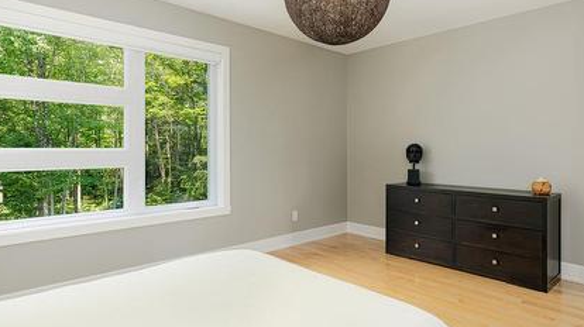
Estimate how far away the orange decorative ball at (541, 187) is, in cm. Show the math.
Opposite edges: (530, 187), (552, 187)
True size ≈ 18.2 cm
Apparent size = 552 - 530 = 22 px
Focal length ≈ 370 px
Depth = focal length · true size / apparent size = 370 · 18.2 / 22 = 306.1 cm
